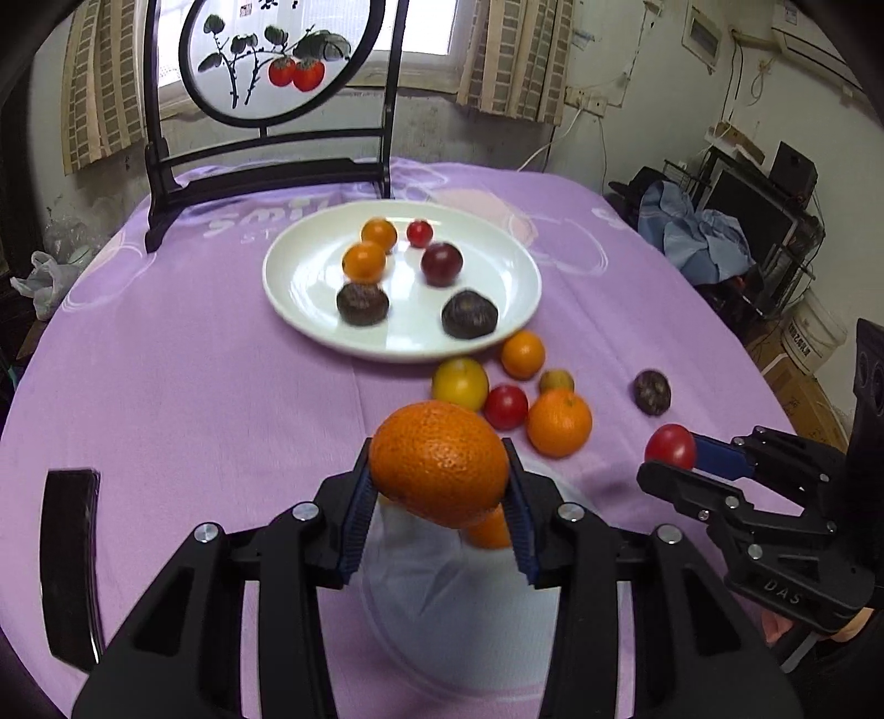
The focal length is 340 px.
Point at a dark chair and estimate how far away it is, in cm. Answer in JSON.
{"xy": [265, 171], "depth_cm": 38.0}
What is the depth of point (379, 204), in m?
0.373
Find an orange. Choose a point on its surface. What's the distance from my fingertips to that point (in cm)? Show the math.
Where the fingertips would meet: at (436, 453), depth ≈ 13.1 cm
Orange: at (439, 462), depth ≈ 8.6 cm
Forward = object depth - fingertip depth = 8.6 - 13.1 = -4.5 cm
Right of the fingertips ≈ 0.1 cm
Down from the fingertips ≈ -0.9 cm
Distance = √(forward² + right² + down²) = √((-4.5)² + 0.1² + (-0.9)²) = 4.6 cm
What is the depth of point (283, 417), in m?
0.211
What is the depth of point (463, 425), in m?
0.094
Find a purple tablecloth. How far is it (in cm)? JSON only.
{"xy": [166, 387], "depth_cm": 20.4}
